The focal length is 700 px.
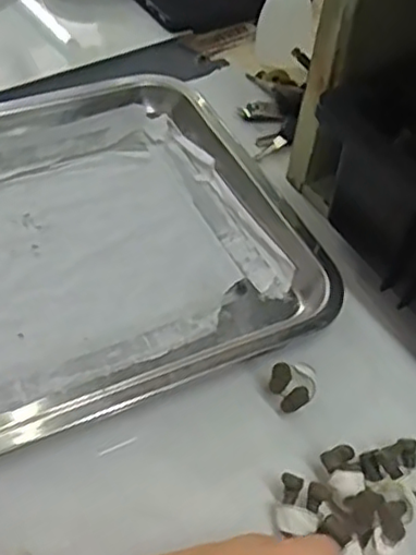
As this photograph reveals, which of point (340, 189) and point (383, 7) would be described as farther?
point (340, 189)

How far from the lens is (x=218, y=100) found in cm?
55.5

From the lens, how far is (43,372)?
0.39 m

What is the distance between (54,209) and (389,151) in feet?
0.73

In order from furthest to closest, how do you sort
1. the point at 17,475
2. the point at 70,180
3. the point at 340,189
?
the point at 70,180, the point at 340,189, the point at 17,475

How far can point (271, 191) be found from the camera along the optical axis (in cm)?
50.6

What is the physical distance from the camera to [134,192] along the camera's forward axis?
487 mm

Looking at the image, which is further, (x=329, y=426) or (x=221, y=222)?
(x=221, y=222)

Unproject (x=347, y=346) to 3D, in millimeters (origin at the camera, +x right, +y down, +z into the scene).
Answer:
(82, 40, 406)

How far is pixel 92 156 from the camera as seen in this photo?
20.11 inches

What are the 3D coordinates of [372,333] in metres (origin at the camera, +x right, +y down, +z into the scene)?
(0.099, 0.033, 0.417)

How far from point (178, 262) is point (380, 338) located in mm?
135

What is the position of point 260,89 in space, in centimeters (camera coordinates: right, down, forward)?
(4.5, -15.8, 59.3)

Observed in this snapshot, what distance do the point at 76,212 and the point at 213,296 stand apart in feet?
0.38

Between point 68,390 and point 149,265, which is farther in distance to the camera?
point 149,265

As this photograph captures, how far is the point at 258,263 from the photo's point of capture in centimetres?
45.5

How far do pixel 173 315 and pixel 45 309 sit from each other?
3.03 inches

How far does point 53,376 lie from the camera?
390mm

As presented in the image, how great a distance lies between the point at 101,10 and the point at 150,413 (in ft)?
1.44

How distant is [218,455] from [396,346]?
0.13 meters

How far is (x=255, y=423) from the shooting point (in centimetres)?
37.9

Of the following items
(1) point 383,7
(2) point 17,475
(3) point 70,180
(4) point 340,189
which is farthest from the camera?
(3) point 70,180

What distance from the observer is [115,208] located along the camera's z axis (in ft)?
1.57
